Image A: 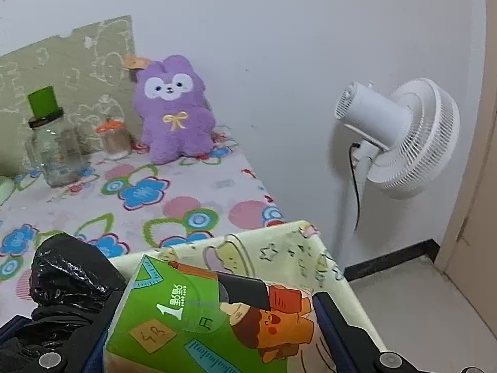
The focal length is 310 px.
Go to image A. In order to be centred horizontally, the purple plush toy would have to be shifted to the right.
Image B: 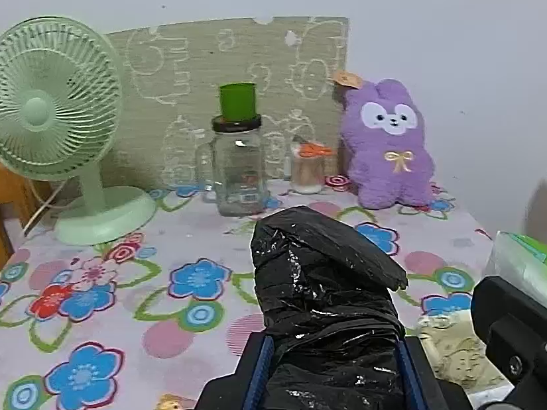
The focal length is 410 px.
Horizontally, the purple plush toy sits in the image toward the right.
